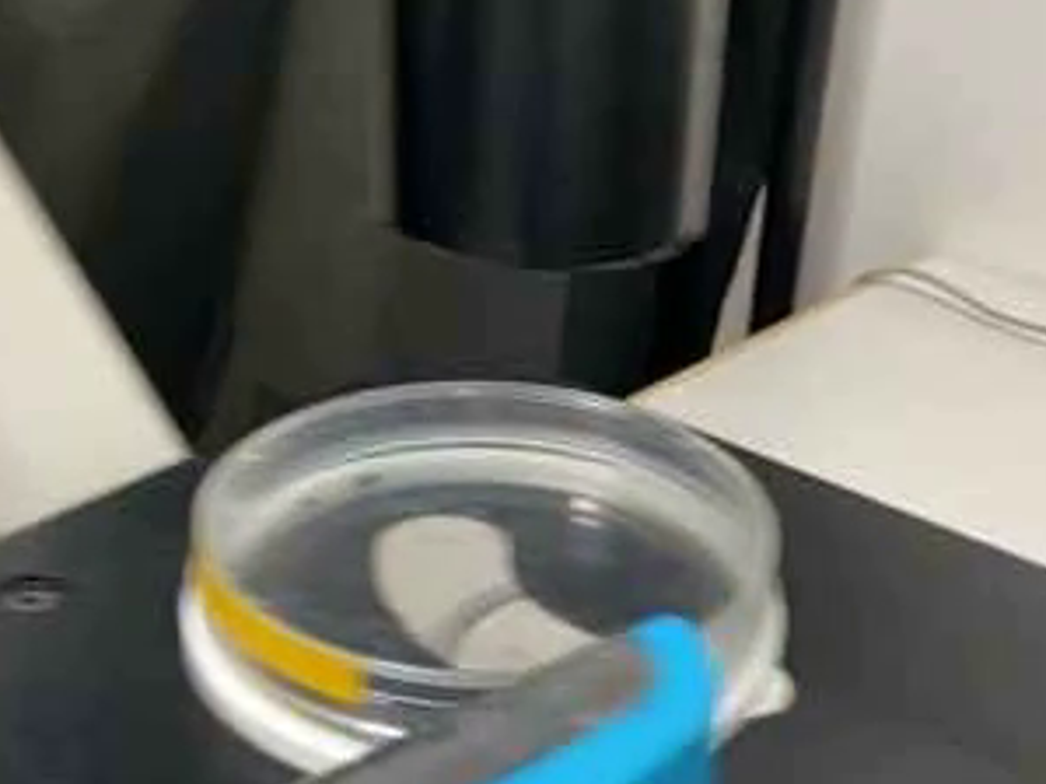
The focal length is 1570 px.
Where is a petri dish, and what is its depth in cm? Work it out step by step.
Position in the image: (414, 544)
Edge pixels: (184, 594), (777, 543)
Size in pixels = √((777 − 184)² + (594 − 543)²) = 595 px
True size ≈ 9.4 cm
Depth = focal length × true size / size in pixels = 1570 × 9.4 / 595 = 24.8 cm
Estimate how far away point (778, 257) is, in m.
1.108
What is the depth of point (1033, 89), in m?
0.982
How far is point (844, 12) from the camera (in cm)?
102.7
